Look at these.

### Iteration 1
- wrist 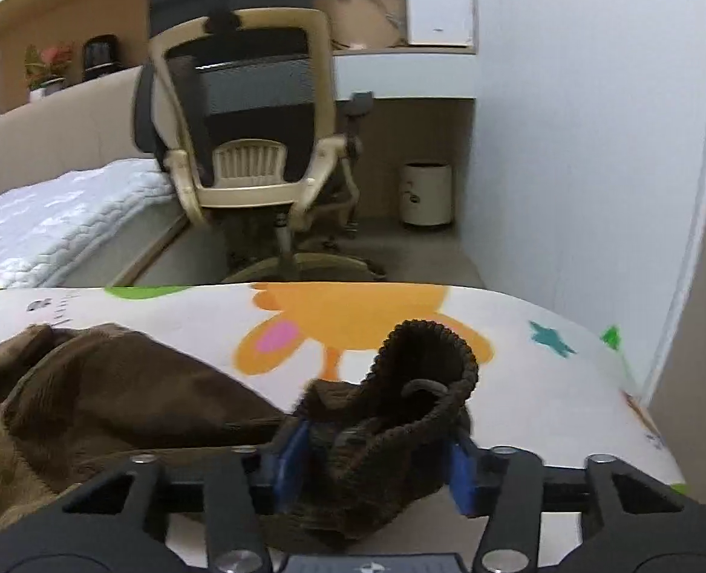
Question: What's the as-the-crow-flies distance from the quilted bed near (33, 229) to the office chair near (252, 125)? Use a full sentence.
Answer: The 3D distance between the quilted bed near (33, 229) and the office chair near (252, 125) comes to 586 millimeters.

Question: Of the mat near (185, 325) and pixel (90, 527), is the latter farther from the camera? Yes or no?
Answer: No.


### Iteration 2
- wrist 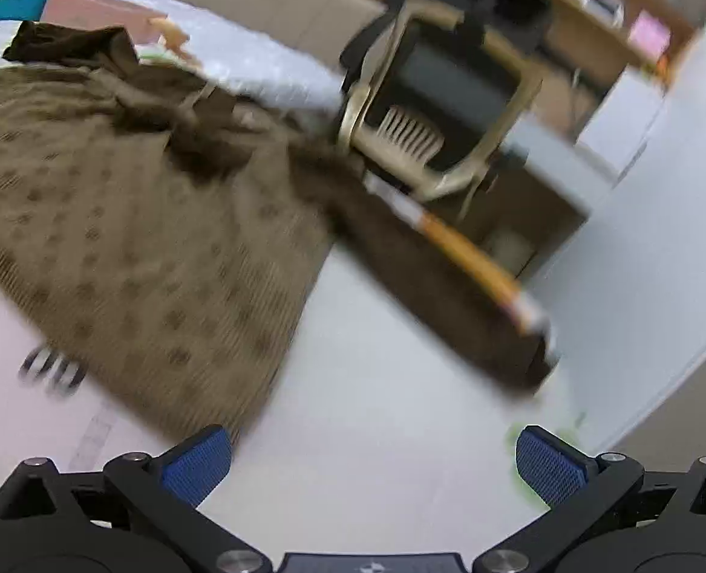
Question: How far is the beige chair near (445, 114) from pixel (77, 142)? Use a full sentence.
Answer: The beige chair near (445, 114) and pixel (77, 142) are 1109 millimeters apart.

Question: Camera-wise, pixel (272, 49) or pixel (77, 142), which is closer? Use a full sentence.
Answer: Between pixel (272, 49) and pixel (77, 142), the lens is nearest to pixel (77, 142).

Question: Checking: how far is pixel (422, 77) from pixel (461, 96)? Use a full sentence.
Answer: A straight line from pixel (422, 77) to pixel (461, 96) would be 131 millimeters long.


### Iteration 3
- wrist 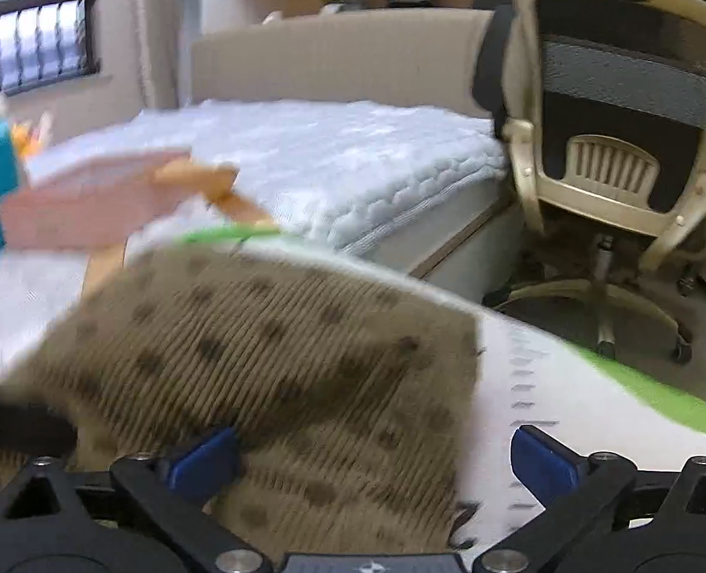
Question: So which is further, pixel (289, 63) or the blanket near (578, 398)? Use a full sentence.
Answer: Of pixel (289, 63) and the blanket near (578, 398), the camera is farther from pixel (289, 63).

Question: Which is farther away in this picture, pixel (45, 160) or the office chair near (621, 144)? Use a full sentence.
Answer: Seen from the camera, of pixel (45, 160) and the office chair near (621, 144) the further one is pixel (45, 160).

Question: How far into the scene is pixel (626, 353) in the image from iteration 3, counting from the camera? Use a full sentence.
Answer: The camera is separated from pixel (626, 353) in the image from iteration 3 by 1002 millimeters.

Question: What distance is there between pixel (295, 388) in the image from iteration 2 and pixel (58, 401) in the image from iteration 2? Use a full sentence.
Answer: The vector from pixel (295, 388) in the image from iteration 2 to pixel (58, 401) in the image from iteration 2 has a length of 140 millimeters.

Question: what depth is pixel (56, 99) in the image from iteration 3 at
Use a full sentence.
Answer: From where the picture was taken, pixel (56, 99) in the image from iteration 3 is about 1921 millimeters away.

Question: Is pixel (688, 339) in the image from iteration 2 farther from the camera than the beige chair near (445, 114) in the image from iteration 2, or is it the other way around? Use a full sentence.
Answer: Checking pixel (688, 339) in the image from iteration 2 against the beige chair near (445, 114) in the image from iteration 2, the farther from the camera turns out to be the beige chair near (445, 114) in the image from iteration 2.

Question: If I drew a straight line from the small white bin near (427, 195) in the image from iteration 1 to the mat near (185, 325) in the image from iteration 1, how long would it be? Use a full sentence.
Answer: The real-world distance between the small white bin near (427, 195) in the image from iteration 1 and the mat near (185, 325) in the image from iteration 1 is approximately 1608 millimeters.

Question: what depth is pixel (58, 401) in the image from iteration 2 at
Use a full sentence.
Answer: The distance from the camera to pixel (58, 401) in the image from iteration 2 is 174 millimeters.

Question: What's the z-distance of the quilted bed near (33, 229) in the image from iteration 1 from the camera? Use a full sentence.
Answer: The quilted bed near (33, 229) in the image from iteration 1 appears at a camera distance of 785 millimeters.

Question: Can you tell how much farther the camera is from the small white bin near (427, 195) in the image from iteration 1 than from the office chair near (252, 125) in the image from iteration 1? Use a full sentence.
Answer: Along the optical axis, the small white bin near (427, 195) in the image from iteration 1 is offset behind the office chair near (252, 125) in the image from iteration 1 by 769 millimeters.

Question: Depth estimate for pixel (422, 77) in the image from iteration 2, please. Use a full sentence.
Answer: In camera coordinates, pixel (422, 77) in the image from iteration 2 has a depth of 1215 millimeters.

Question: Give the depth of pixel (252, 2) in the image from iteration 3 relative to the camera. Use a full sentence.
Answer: From the lens, pixel (252, 2) in the image from iteration 3 is about 1837 millimeters away.

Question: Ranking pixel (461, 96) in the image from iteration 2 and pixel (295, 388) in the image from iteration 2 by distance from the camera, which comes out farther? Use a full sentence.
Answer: Between pixel (461, 96) in the image from iteration 2 and pixel (295, 388) in the image from iteration 2, the object deeper in the scene is pixel (461, 96) in the image from iteration 2.

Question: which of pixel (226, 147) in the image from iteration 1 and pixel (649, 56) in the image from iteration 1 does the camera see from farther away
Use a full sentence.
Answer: Ranking pixel (226, 147) in the image from iteration 1 and pixel (649, 56) in the image from iteration 1 by depth, the farther comes out as pixel (226, 147) in the image from iteration 1.

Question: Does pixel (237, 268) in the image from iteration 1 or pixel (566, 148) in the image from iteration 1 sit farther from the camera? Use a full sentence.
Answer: Between pixel (566, 148) in the image from iteration 1 and pixel (237, 268) in the image from iteration 1, the one that lies farther from the camera is pixel (237, 268) in the image from iteration 1.

